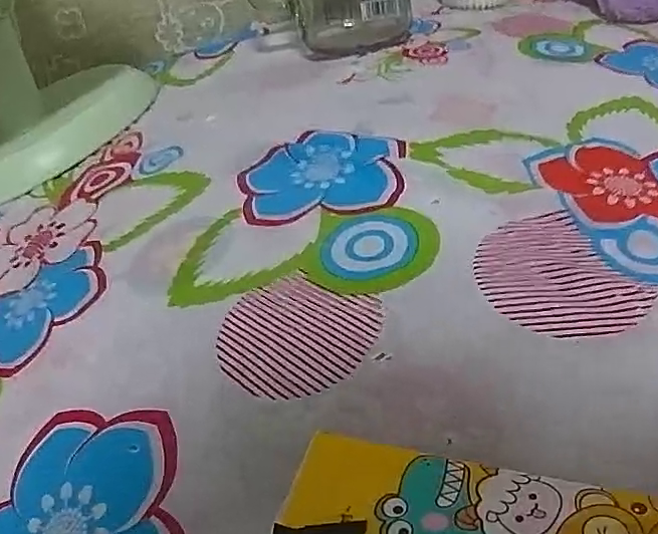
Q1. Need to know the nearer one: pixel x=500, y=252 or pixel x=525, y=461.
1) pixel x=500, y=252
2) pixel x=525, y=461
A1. 2) pixel x=525, y=461

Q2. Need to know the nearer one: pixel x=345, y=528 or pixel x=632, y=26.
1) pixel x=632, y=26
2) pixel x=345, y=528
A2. 2) pixel x=345, y=528

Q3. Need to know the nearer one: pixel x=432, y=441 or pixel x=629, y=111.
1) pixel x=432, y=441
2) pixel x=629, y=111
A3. 1) pixel x=432, y=441

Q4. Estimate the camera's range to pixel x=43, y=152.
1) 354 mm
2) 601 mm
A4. 1) 354 mm

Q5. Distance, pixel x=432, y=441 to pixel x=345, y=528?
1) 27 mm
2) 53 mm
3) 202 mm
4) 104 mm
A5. 2) 53 mm

